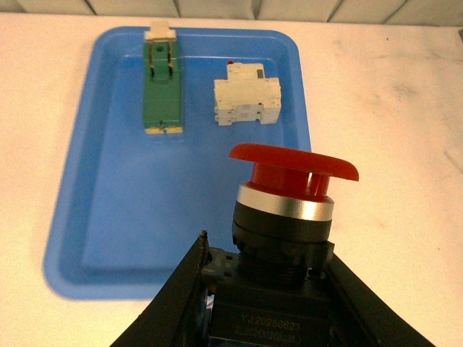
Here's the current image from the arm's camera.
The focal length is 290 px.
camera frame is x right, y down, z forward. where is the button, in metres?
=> (0.014, 0.010, 0.075)
